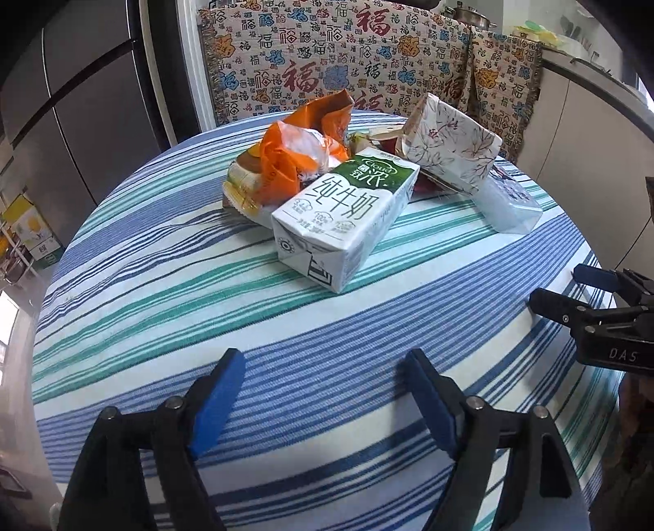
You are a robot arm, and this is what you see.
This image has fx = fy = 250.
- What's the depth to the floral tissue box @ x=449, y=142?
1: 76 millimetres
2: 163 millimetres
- 2
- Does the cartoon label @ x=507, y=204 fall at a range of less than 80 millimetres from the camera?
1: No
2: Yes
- 1
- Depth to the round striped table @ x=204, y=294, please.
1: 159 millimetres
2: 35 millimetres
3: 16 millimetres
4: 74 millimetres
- 1
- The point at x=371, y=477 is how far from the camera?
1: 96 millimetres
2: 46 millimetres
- 1
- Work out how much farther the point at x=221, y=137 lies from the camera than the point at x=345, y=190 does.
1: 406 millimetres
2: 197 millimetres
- 2
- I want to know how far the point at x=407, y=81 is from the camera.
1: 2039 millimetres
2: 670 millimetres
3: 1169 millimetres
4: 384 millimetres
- 2
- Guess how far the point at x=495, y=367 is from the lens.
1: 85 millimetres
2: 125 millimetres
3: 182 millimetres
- 2
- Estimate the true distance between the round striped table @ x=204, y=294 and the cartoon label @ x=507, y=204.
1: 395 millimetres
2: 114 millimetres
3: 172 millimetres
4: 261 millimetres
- 4
